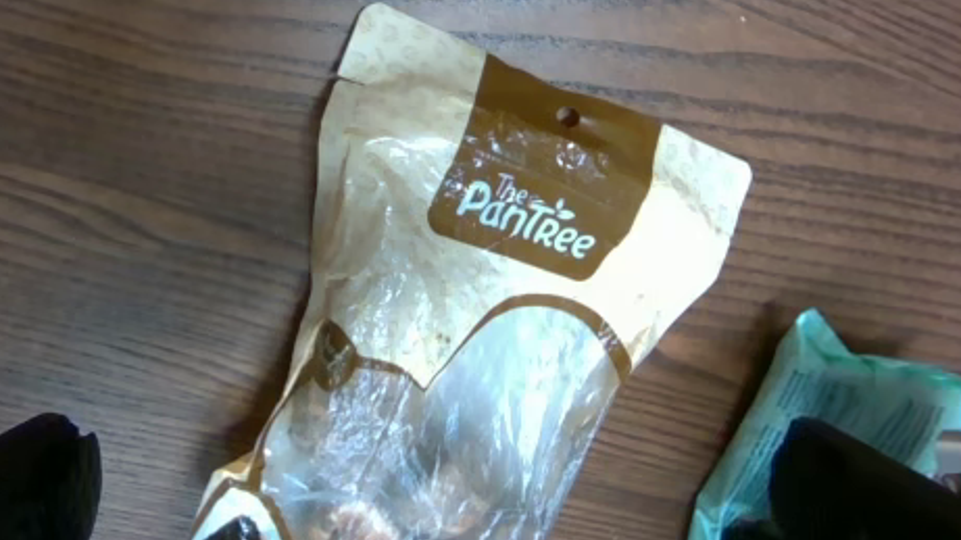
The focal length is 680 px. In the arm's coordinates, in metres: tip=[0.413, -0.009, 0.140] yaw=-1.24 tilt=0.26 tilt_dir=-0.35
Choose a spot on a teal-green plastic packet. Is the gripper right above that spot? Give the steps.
Teal-green plastic packet: at (893, 401)
Spot straight below the gripper: (345, 230)
Gap right in the image ≈ 0.206 m
Gap up in the image ≈ -0.073 m
Image right, in the arm's axes = (cos(yaw), sin(yaw)) = (cos(-1.24), sin(-1.24)) = (0.325, -0.946)
Image up, in the arm's axes = (-sin(yaw), cos(yaw)) = (0.946, 0.325)
Move = gap right · image right + gap up · image up = 0.206 · (0.325, -0.946) + (-0.073) · (0.946, 0.325) = (-0.002, -0.219) m
Target = tip + move = (0.413, -0.009) + (-0.002, -0.219) = (0.411, -0.228) m
Distance to move = √((-0.002)² + (-0.219)²) = 0.219 m
Lined up (within 0.02 m)? 0.219 ≥ 0.02, so no
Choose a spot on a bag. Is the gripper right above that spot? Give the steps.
Bag: at (526, 213)
Spot straight below the gripper: (345, 230)
Gap right in the image ≈ 0.061 m
Gap up in the image ≈ 0.001 m
Image right, in the arm's axes = (cos(yaw), sin(yaw)) = (cos(-1.24), sin(-1.24)) = (0.325, -0.946)
Image up, in the arm's axes = (-sin(yaw), cos(yaw)) = (0.946, 0.325)
Move = gap right · image right + gap up · image up = 0.061 · (0.325, -0.946) + 0.001 · (0.946, 0.325) = (0.021, -0.057) m
Target = tip + move = (0.413, -0.009) + (0.021, -0.057) = (0.434, -0.066) m
Distance to move = √(0.021² + (-0.057)²) = 0.061 m
Lined up (within 0.02 m)? 0.061 ≥ 0.02, so no
